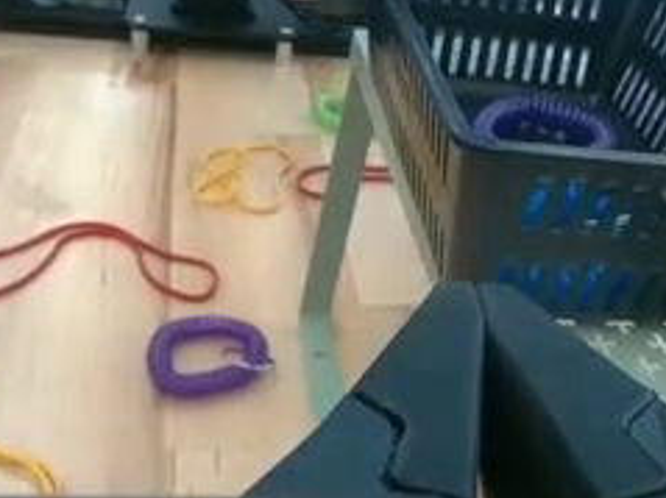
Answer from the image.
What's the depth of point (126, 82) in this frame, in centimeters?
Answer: 63 centimeters
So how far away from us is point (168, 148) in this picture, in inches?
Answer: 22 inches
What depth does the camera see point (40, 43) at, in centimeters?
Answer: 66 centimeters
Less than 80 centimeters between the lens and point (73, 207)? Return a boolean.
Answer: true
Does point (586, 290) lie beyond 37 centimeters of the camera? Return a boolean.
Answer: false
